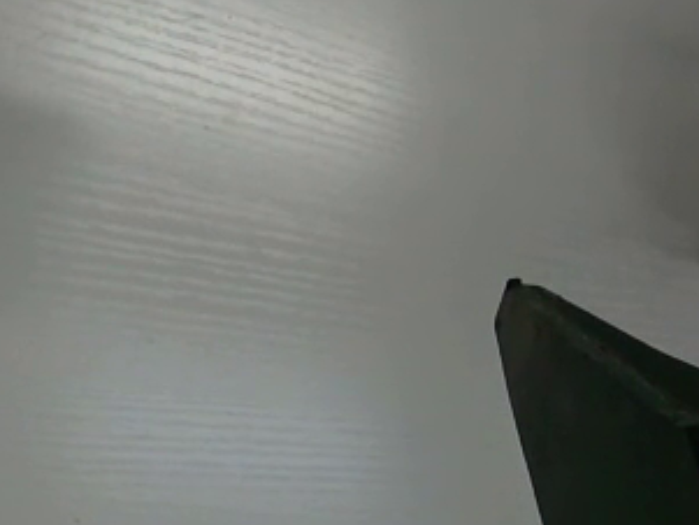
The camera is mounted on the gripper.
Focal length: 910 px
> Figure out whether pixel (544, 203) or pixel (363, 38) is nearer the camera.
pixel (363, 38)
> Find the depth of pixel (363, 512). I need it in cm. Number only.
35.7
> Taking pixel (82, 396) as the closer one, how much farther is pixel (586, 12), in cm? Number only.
5.4
